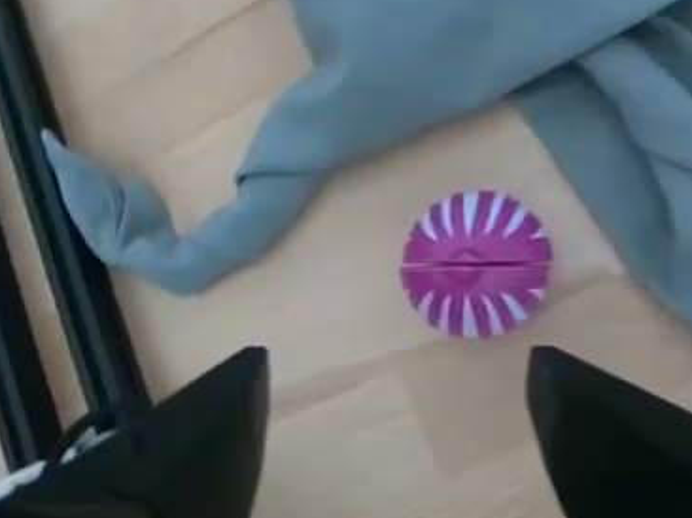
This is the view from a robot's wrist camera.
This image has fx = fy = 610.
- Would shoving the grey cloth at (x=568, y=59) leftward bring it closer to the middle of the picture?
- Yes.
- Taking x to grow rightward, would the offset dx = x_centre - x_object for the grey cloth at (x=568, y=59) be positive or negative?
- Negative.
